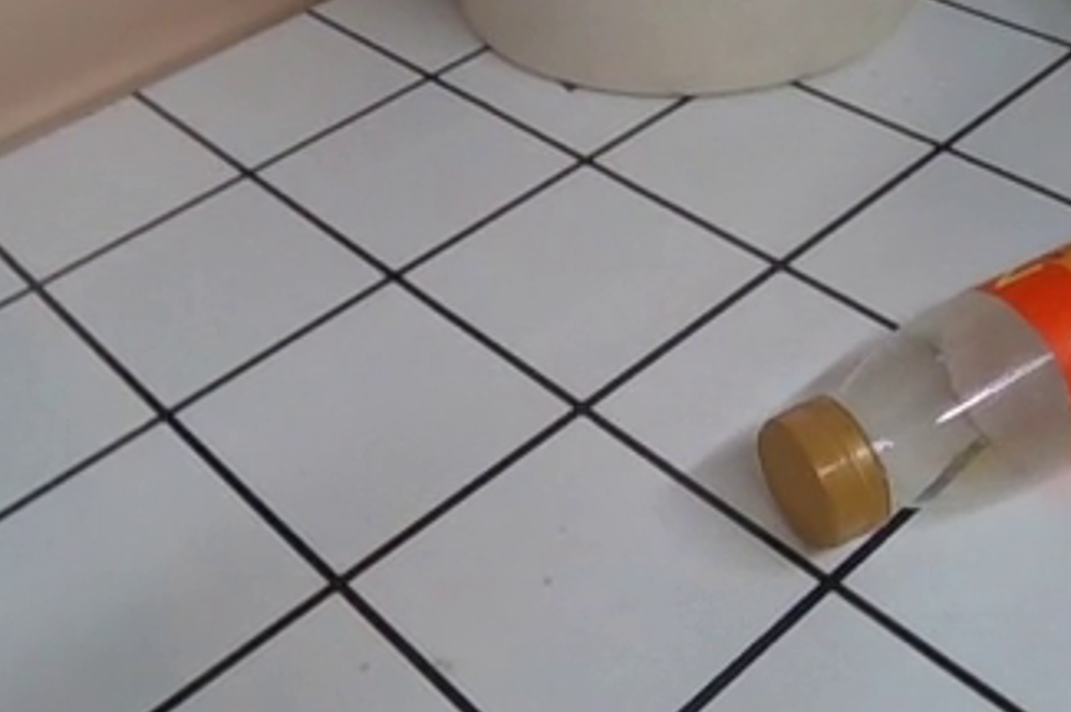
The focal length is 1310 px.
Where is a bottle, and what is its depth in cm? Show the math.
Position in the image: (1062, 357)
Edges: (989, 284), (1070, 464)
Span in the image = √((1070 - 989)² + (464 - 284)²) = 197 px
True span ≈ 5.4 cm
Depth = focal length · true span / span in the image = 1310 · 5.4 / 197 = 35.9 cm
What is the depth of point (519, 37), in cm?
57.6
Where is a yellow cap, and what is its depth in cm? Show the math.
Position in the image: (828, 482)
Edges: (791, 409), (855, 535)
Span in the image = √((855 - 791)² + (535 - 409)²) = 141 px
True span ≈ 3.8 cm
Depth = focal length · true span / span in the image = 1310 · 3.8 / 141 = 35.3 cm
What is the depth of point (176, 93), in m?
0.601
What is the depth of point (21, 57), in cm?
60.7
